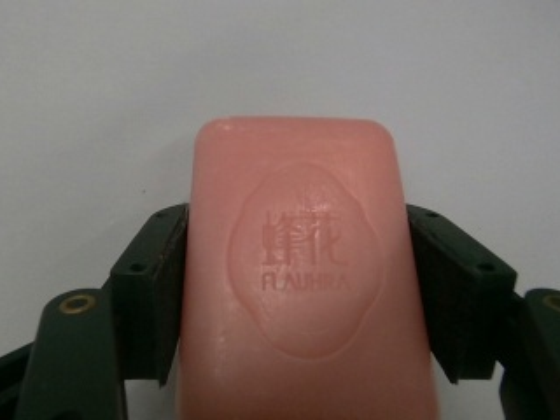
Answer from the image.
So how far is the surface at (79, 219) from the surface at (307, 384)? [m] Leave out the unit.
0.081
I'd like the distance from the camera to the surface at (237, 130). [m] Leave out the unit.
0.089
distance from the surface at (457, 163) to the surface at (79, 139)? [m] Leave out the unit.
0.124
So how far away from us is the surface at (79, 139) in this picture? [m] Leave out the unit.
0.120
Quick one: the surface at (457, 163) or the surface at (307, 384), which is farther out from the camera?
surface at (457, 163)
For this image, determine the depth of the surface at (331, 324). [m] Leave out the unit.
0.076
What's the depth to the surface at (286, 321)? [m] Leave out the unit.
0.075
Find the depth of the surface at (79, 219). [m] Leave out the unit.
0.109
